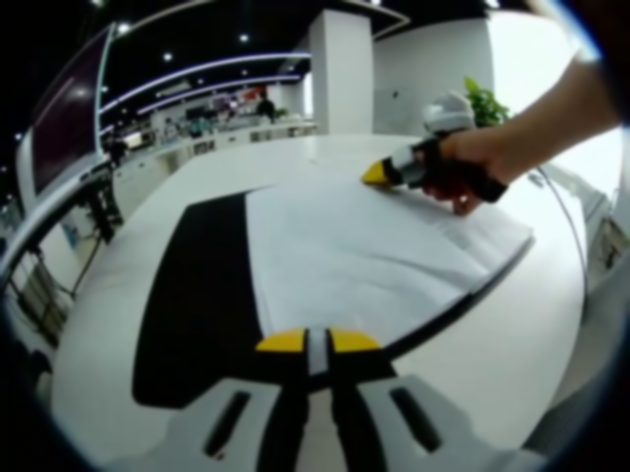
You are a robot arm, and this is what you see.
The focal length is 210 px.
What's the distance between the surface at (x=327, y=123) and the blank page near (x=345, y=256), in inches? 112.5 inches
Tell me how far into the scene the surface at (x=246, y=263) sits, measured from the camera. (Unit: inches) 7.3 inches
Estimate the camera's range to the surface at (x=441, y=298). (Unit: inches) 5.1 inches
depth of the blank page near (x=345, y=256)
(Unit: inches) 7.1 inches
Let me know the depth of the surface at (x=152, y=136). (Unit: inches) 153.0 inches
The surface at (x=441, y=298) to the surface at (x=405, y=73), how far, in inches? 144.3 inches
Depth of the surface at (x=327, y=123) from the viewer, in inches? 100.9 inches
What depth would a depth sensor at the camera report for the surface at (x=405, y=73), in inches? 91.1 inches
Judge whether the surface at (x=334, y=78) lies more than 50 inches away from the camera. yep
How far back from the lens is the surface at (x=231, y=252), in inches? 7.8 inches
